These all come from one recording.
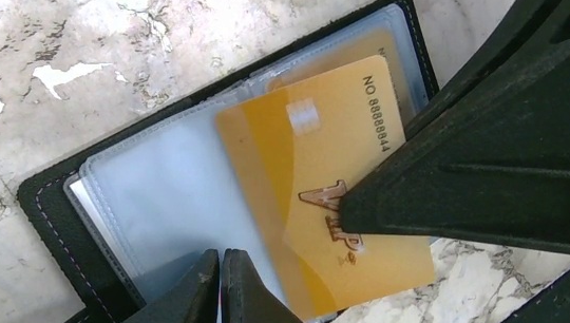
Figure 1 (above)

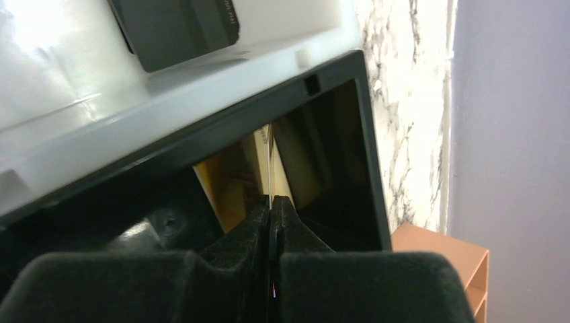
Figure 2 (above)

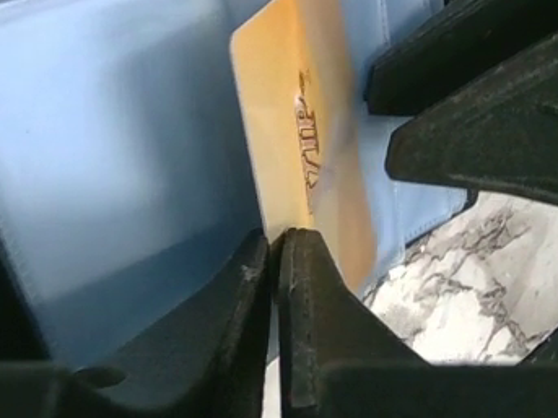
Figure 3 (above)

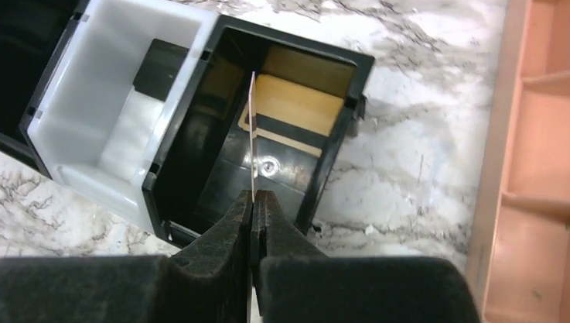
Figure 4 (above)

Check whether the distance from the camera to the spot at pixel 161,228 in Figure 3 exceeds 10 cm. yes
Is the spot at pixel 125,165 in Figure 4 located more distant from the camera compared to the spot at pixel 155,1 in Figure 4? yes
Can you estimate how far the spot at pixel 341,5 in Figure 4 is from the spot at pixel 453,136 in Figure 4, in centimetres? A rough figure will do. 16
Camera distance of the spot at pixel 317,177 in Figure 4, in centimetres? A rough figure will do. 21
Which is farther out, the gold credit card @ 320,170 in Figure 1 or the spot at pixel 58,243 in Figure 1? gold credit card @ 320,170 in Figure 1
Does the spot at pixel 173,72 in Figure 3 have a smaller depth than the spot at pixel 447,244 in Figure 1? yes
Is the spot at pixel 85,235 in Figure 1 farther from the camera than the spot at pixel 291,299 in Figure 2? yes
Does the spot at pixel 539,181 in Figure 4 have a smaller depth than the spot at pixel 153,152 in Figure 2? no
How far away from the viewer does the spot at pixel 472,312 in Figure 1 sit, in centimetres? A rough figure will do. 24
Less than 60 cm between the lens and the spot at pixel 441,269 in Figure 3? yes
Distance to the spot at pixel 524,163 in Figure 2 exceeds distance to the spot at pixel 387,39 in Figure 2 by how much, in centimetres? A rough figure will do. 9
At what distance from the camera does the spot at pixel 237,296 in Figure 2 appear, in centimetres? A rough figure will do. 5
